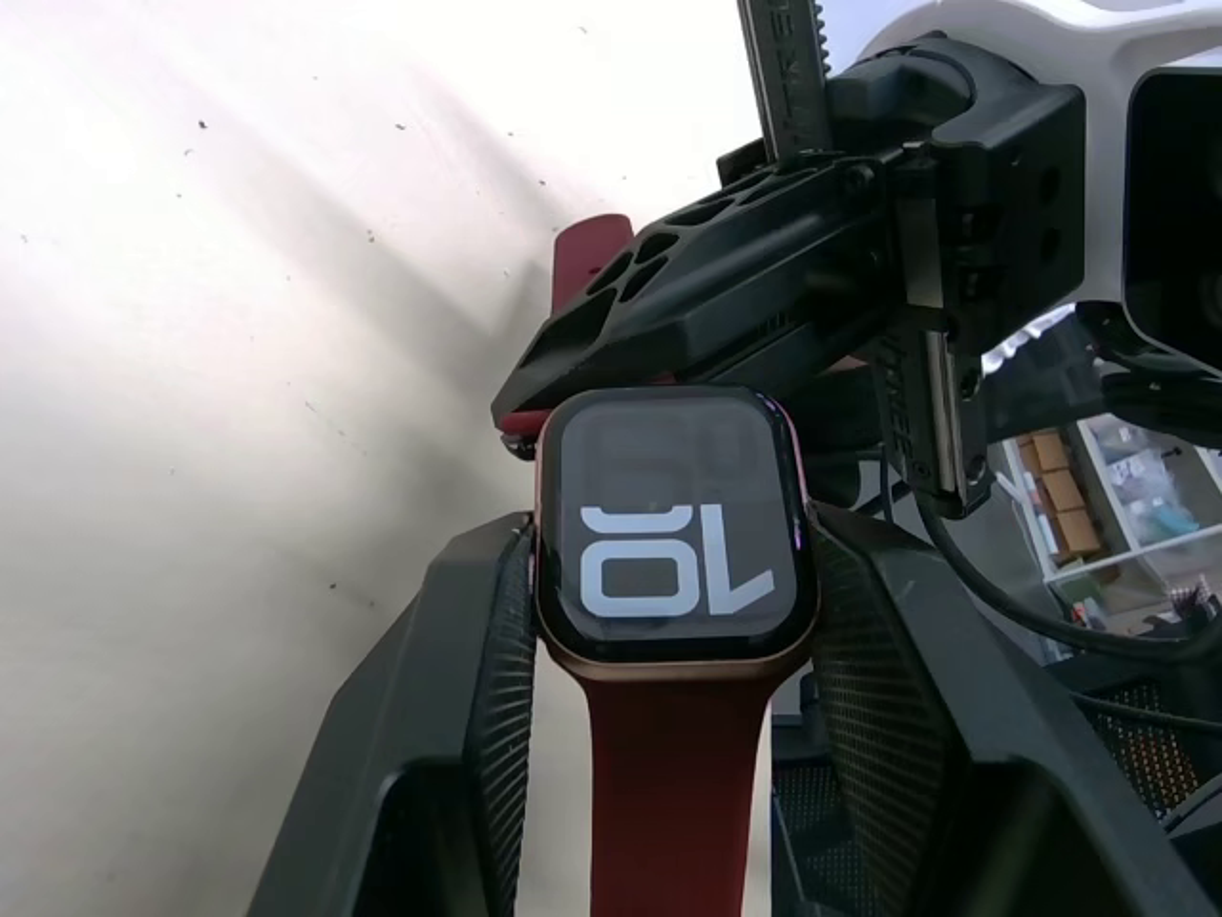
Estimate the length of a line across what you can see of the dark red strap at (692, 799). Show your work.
Physical span ≈ 1.9 cm
Endpoints: (594, 799), (751, 799)
Span in pixels = 751 − 594 = 157 px
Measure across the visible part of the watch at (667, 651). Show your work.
Physical span ≈ 2.9 cm
Endpoints: (550, 651), (808, 651)
Span in pixels = 808 − 550 = 258 px
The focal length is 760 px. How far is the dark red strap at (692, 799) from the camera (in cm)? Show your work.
Depth = focal length × physical span ÷ span in pixels = 760 × 1.9 ÷ 157 = 9.2 cm
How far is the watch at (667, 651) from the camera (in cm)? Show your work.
Depth = focal length × physical span ÷ span in pixels = 760 × 2.9 ÷ 258 = 8.5 cm
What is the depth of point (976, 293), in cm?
12.3
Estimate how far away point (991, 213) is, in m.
0.12
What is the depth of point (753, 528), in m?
0.09
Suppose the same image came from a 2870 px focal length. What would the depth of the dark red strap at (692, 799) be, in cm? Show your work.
Depth = focal length × physical span ÷ span in pixels = 2870 × 1.9 ÷ 157 = 34.7 cm
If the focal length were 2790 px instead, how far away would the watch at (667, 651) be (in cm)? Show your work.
Depth = focal length × physical span ÷ span in pixels = 2790 × 2.9 ÷ 258 = 31.4 cm
